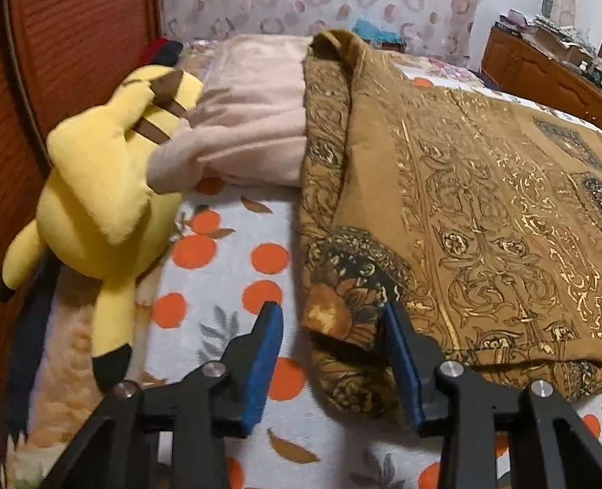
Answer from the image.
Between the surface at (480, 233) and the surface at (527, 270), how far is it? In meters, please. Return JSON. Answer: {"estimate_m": 0.038}
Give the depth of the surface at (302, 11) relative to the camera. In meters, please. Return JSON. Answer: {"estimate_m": 1.560}
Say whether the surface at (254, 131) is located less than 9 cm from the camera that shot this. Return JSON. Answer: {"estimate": false}
